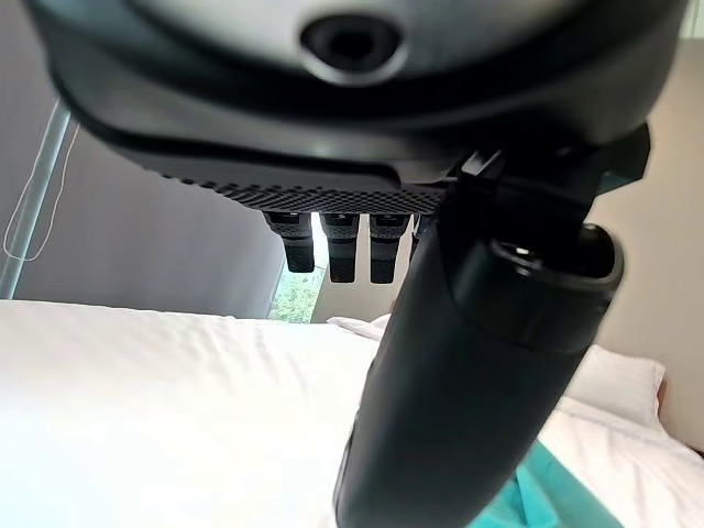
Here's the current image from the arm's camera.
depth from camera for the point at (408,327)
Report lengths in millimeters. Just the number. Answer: 64
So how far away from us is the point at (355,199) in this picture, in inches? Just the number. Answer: 3
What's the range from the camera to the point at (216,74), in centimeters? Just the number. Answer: 4
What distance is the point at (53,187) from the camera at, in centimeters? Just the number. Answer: 71
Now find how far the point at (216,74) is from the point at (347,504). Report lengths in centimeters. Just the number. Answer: 9
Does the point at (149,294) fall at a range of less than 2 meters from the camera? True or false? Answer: true
